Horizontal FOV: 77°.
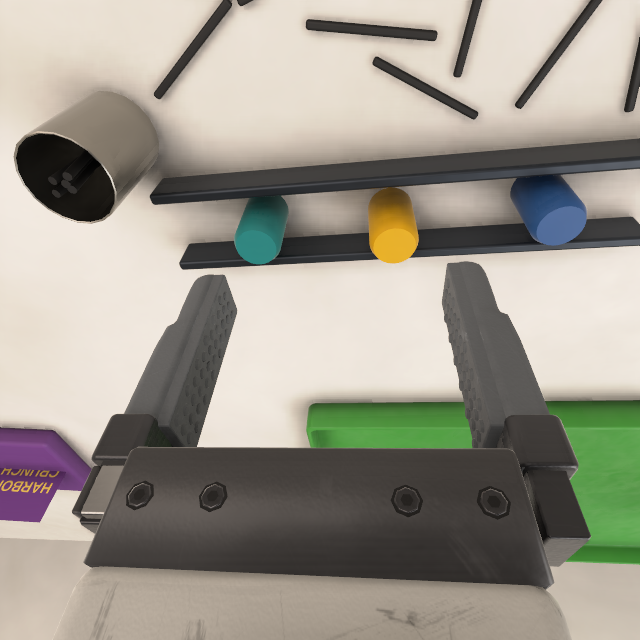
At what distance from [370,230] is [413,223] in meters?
0.035

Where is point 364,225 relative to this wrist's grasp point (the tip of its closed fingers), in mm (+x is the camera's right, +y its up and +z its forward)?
(38, 80, 251)

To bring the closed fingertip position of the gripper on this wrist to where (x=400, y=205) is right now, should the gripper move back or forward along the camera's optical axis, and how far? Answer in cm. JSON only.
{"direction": "forward", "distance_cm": 20.2}

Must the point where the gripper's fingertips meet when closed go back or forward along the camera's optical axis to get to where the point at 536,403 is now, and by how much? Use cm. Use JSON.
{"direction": "back", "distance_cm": 4.8}

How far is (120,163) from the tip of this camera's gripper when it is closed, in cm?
23.0

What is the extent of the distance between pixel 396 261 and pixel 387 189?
6.9 cm

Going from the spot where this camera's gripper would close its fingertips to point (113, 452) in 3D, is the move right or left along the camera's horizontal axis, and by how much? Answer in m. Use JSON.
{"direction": "left", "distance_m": 0.048}

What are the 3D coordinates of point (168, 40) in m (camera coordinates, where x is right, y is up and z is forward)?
(-0.109, 0.200, 0.285)

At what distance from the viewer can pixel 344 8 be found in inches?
10.47

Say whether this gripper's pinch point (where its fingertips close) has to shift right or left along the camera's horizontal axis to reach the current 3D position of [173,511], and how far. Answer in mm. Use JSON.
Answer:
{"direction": "left", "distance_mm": 29}

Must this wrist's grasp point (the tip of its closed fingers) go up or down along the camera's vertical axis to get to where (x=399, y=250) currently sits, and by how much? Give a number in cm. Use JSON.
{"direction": "up", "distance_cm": 4.6}

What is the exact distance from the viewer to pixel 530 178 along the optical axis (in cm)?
32.5

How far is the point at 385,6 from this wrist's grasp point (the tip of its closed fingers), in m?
0.242

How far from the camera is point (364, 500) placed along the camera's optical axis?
0.063m

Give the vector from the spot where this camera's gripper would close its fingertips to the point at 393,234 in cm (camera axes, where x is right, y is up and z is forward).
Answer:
(5.3, 5.7, 18.5)

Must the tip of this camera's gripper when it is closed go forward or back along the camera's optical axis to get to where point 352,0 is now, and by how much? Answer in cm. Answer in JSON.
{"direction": "forward", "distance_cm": 13.3}

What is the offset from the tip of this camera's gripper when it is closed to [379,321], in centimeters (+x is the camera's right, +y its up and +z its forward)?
(6.6, -1.2, 34.1)

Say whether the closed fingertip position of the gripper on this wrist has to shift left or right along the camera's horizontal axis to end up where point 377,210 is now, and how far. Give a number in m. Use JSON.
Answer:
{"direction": "right", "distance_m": 0.044}

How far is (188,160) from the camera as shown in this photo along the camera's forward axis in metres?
0.347
